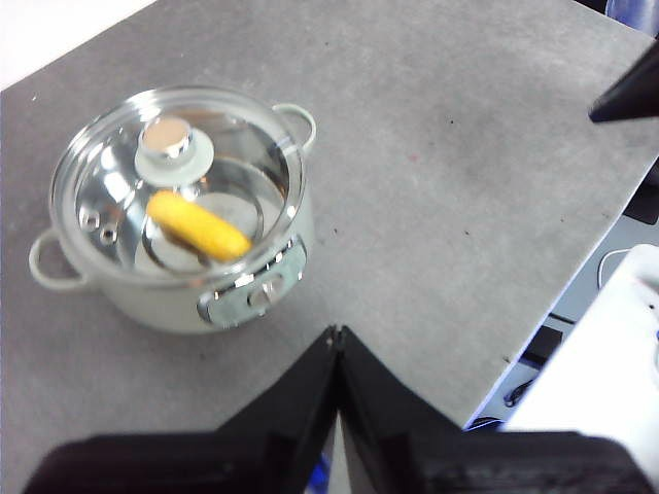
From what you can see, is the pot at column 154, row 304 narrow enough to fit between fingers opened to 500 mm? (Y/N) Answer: Y.
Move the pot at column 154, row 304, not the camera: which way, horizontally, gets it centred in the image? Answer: right
